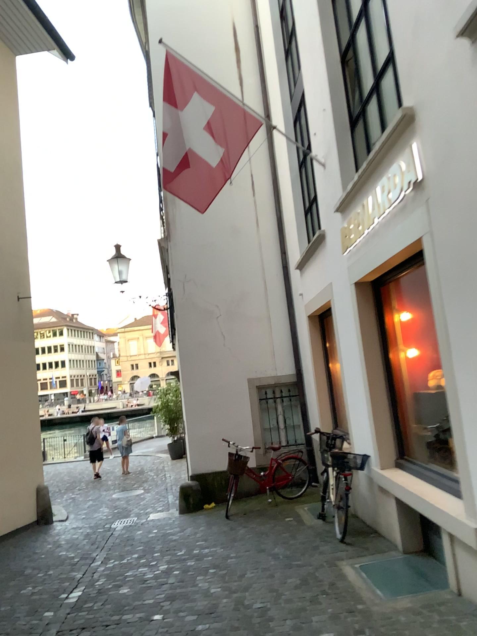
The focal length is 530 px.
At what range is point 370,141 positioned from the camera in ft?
16.2

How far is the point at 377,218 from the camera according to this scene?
4383 millimetres

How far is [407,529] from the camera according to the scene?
459 cm

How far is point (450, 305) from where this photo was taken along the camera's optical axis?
11.1 ft

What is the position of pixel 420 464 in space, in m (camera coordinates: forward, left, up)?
(4.49, -1.55, -1.30)

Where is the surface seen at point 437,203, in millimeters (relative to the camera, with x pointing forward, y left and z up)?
(3361, -1269, 682)

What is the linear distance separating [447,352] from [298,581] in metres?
2.41

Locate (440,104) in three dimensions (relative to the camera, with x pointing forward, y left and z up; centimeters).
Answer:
(316, -121, 123)

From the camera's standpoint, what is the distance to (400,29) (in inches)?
147

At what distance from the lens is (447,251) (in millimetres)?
3357

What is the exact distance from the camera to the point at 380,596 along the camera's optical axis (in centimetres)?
393

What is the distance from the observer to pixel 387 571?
4.32 meters

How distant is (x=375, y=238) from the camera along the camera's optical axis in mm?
4480

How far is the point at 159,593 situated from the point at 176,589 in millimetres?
156
